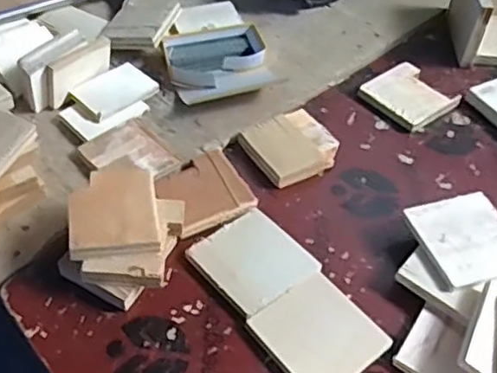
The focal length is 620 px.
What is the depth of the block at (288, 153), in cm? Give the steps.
Edges: (254, 163), (330, 133)
True span ≈ 9.2 cm
Span in pixels = √((330 - 254)² + (163 - 133)²) = 82 px
Depth = focal length × true span / span in pixels = 620 × 9.2 / 82 = 69.6 cm
